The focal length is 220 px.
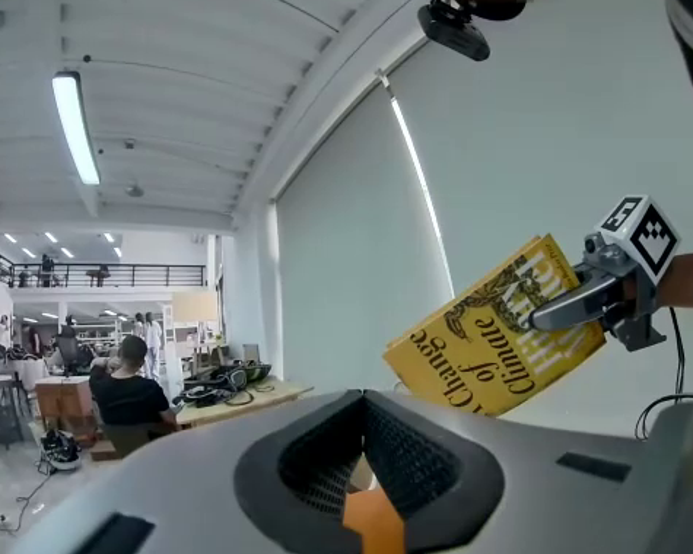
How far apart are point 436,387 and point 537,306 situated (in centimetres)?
14.8

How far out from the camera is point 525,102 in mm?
576

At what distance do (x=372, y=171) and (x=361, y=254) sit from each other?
50.1 cm

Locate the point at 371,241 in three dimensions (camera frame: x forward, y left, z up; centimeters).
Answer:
(124.1, -14.0, 20.4)

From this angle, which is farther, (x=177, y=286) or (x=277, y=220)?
(x=177, y=286)

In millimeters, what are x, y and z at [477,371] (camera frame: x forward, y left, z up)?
(217, -149, -108)

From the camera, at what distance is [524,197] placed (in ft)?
2.094

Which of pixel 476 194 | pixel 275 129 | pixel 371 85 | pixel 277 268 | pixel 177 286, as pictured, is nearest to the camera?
pixel 476 194

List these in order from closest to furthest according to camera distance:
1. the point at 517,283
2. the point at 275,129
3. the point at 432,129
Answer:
1. the point at 517,283
2. the point at 432,129
3. the point at 275,129

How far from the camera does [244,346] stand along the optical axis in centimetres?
258.3

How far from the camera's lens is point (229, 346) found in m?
3.391

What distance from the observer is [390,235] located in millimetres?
1139

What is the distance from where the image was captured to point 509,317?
0.198 meters

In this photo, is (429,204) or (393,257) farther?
(393,257)

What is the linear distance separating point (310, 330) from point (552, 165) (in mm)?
1781

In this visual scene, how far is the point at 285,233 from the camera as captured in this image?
6.907 ft

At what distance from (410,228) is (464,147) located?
0.443 m

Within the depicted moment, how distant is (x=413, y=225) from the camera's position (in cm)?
102.7

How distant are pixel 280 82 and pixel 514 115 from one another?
158.5cm

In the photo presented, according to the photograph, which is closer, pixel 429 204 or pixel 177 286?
pixel 429 204

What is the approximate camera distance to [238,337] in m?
2.892

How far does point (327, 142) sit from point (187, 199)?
2040 mm

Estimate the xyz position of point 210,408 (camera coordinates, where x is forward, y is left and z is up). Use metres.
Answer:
(0.977, 0.729, -0.694)
